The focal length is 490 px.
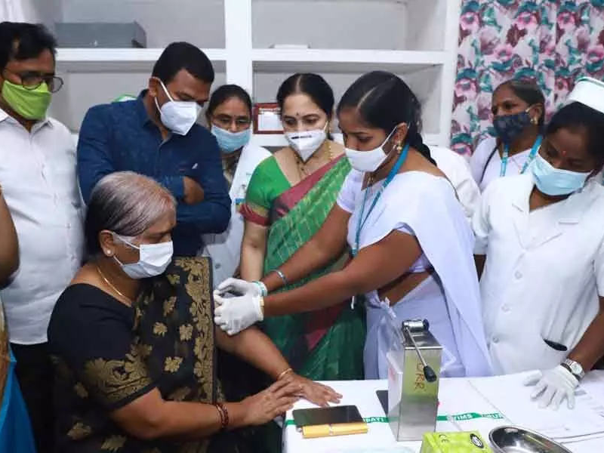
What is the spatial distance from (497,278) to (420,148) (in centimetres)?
42

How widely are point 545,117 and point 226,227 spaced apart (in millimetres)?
1698

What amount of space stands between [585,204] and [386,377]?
690mm

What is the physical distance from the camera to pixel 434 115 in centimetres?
267

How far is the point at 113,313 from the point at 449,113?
2.07 metres

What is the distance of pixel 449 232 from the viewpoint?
1.24 meters

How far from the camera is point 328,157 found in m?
1.92

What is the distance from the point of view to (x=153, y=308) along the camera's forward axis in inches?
49.7

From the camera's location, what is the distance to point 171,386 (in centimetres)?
122

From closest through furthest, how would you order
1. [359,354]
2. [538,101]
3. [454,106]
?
[359,354] → [538,101] → [454,106]

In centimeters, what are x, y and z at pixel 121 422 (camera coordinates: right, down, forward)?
(-41, 45, 111)

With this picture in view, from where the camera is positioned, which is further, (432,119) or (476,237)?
(432,119)

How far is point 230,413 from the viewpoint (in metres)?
1.23

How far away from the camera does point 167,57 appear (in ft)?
5.67

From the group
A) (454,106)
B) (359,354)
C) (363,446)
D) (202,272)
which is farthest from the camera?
(454,106)

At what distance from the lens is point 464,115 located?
2.57 metres

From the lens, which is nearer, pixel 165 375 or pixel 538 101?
pixel 165 375

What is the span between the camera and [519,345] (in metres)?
1.34

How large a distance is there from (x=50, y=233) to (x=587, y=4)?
2.69 m

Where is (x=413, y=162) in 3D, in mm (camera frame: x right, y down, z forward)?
(300, -172, 1327)

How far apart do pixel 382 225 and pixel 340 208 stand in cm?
33

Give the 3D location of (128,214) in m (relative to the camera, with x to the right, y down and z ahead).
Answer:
(-0.41, -0.03, 1.16)

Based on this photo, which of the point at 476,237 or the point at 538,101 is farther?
the point at 538,101
